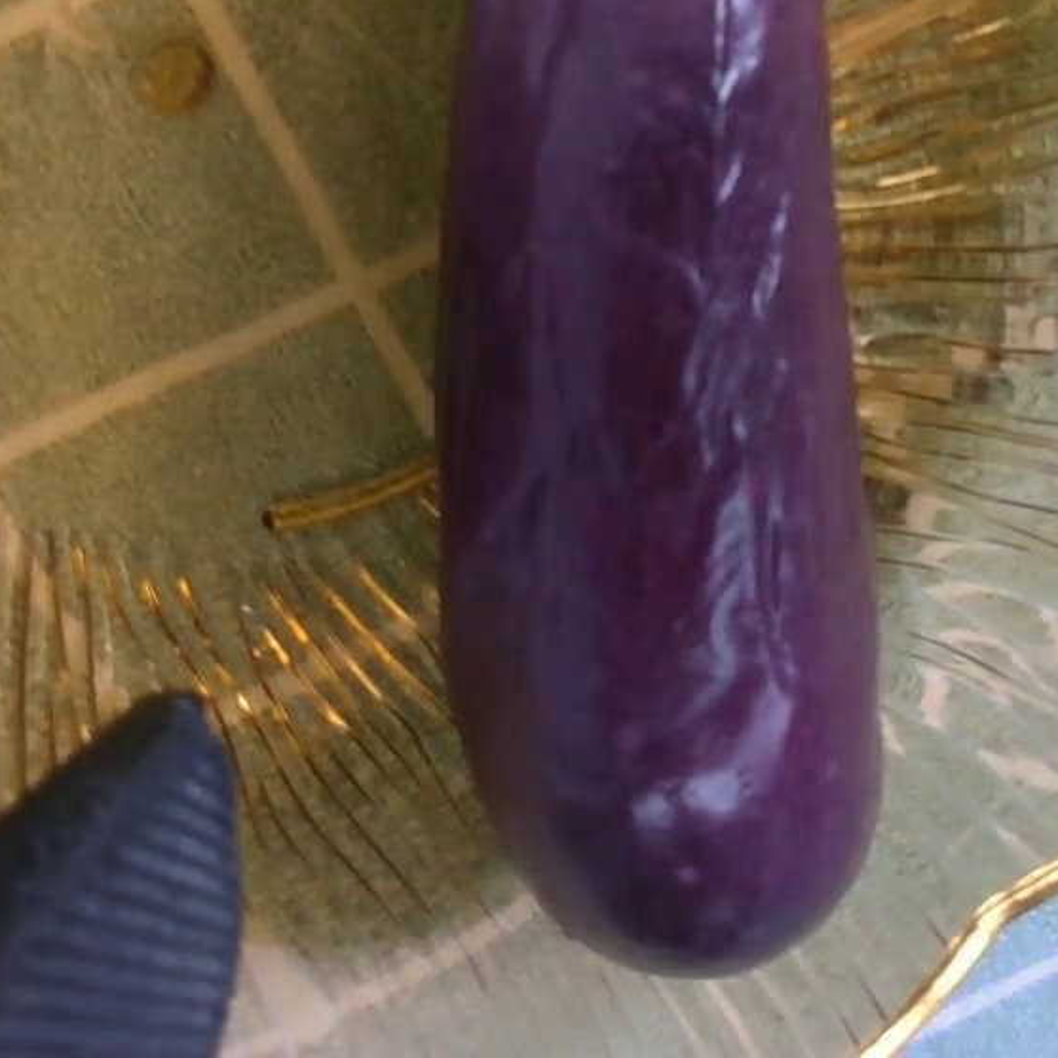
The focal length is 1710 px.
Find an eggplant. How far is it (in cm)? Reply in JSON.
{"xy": [652, 494], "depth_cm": 14.8}
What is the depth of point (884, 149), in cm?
18.6
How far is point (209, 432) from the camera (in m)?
0.183
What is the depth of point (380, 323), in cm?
18.2
